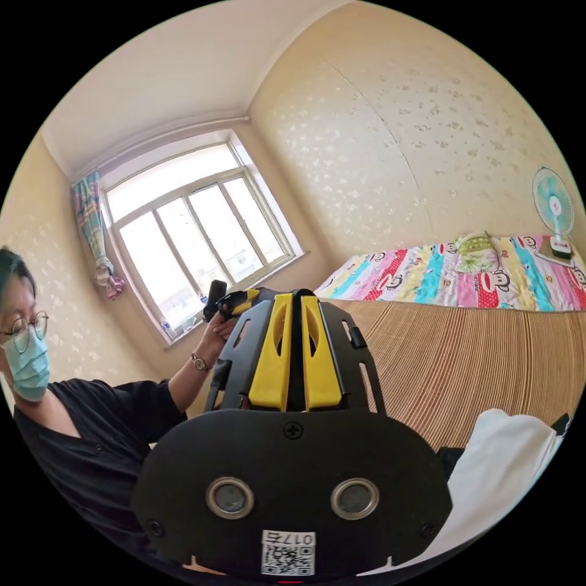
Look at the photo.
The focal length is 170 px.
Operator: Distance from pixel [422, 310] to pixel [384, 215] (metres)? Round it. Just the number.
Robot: 1.2
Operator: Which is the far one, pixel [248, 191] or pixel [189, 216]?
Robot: pixel [248, 191]
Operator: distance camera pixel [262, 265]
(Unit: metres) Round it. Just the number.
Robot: 2.2
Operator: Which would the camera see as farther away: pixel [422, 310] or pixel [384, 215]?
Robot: pixel [384, 215]
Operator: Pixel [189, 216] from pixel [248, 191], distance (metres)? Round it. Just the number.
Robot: 0.9
